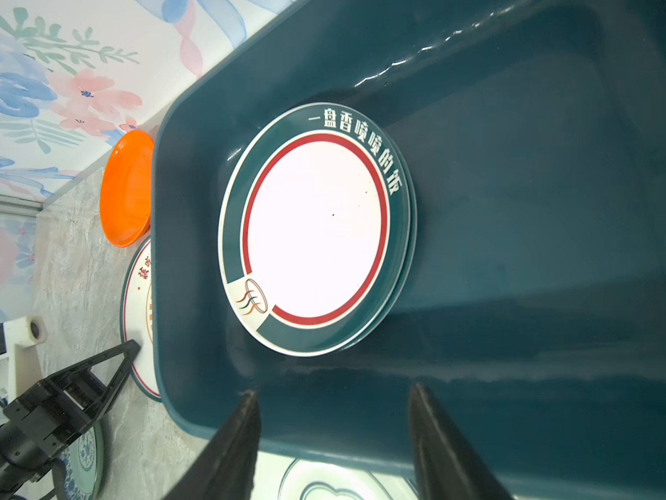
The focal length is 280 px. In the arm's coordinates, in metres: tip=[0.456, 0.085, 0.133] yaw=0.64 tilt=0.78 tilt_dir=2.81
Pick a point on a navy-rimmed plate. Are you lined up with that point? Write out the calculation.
Navy-rimmed plate: pixel (316, 229)
Spot straight below the gripper: (415, 354)
Offset right in the picture ≈ -0.068 m
Offset up in the picture ≈ 0.084 m
Picture right, in the arm's axes = (cos(yaw), sin(yaw)) = (cos(0.64), sin(0.64)) = (0.802, 0.597)
Picture up, in the arm's axes = (-sin(yaw), cos(yaw)) = (-0.597, 0.802)
Move = offset right * picture right + offset up * picture up = -0.068 * (0.802, 0.597) + 0.084 * (-0.597, 0.802) = (-0.105, 0.027) m
Goal = tip + move = (0.456, 0.085) + (-0.105, 0.027) = (0.351, 0.112) m
Distance to move = sqrt((-0.105)^2 + 0.027^2) = 0.108 m
Lined up (within 0.02 m)? 0.108 >= 0.02, so no
